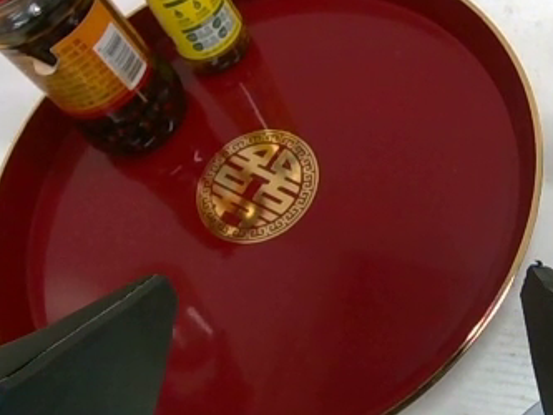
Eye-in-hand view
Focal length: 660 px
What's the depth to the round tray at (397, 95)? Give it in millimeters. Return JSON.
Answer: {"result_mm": 356}
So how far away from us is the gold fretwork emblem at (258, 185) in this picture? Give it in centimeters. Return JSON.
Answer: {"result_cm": 35.9}
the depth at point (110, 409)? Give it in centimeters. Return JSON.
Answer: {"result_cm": 11.7}
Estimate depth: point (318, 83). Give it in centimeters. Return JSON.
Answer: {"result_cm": 37.9}
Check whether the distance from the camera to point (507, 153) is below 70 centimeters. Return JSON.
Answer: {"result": true}
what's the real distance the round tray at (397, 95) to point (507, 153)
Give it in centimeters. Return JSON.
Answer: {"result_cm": 7.2}
